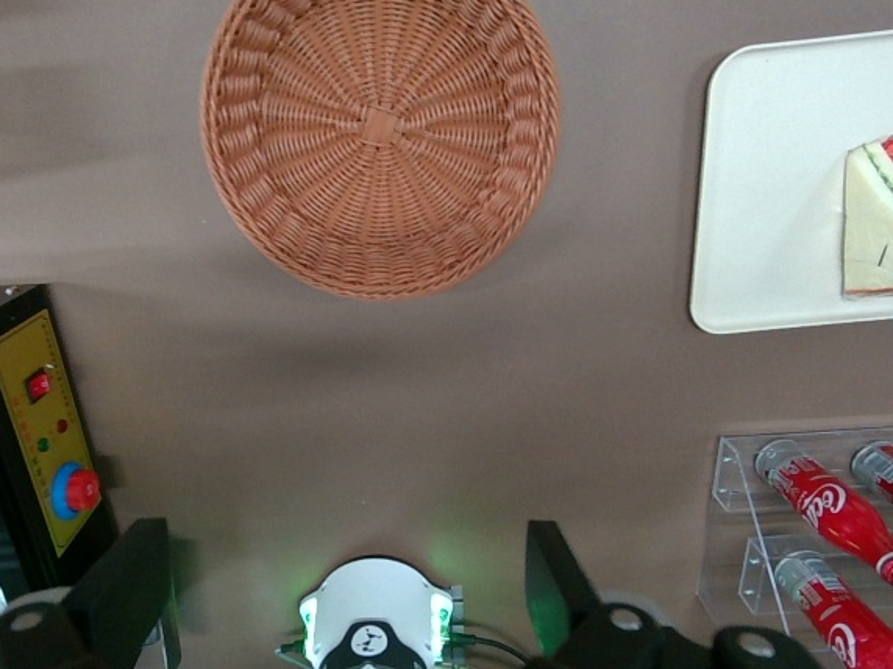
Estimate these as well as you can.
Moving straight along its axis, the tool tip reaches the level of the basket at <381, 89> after 39.7 cm.
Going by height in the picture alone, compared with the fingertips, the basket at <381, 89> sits higher.
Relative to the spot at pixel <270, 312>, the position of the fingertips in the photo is lower.
